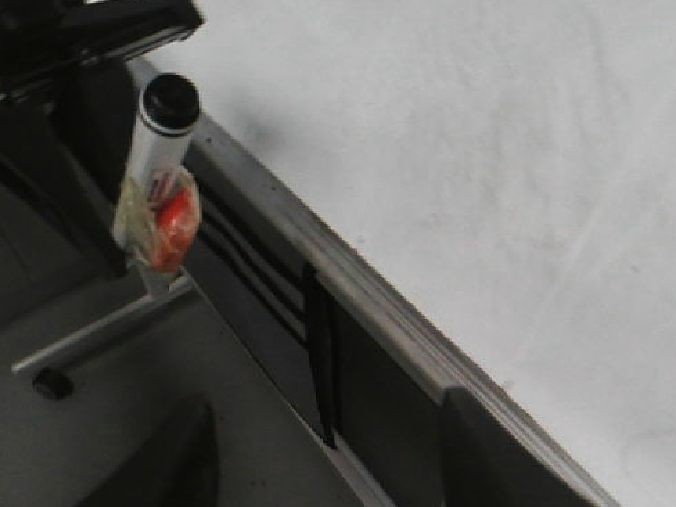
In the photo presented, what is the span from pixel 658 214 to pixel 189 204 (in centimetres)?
16.0

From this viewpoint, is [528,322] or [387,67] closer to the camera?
[528,322]

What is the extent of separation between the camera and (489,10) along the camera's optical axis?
0.287 metres

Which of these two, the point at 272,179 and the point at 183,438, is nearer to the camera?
the point at 183,438

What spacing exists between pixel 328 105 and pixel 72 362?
3.681 ft

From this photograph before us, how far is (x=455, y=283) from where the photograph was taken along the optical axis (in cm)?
28.8

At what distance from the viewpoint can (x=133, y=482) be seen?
82mm

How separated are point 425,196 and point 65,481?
42.63 inches

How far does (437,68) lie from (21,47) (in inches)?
6.62

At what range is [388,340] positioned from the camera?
0.994 feet

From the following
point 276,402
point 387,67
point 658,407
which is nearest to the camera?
point 658,407

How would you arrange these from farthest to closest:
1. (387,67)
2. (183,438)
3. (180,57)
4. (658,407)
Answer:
(180,57) → (387,67) → (658,407) → (183,438)

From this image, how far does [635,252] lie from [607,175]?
3.0 cm

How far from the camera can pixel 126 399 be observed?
4.092ft

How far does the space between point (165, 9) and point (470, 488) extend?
0.233m

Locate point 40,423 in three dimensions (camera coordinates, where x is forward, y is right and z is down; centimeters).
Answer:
(123.5, -54.2, 30.9)

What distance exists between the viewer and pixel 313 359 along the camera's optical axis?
1.889ft

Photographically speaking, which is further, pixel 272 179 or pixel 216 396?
pixel 216 396

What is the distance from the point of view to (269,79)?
372mm

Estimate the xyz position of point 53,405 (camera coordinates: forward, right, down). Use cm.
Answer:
(125.5, -52.8, 28.1)

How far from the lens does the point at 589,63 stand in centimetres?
25.9

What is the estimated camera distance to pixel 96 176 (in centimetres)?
25.7

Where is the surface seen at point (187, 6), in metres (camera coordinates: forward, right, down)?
(0.272, -0.060, -0.099)
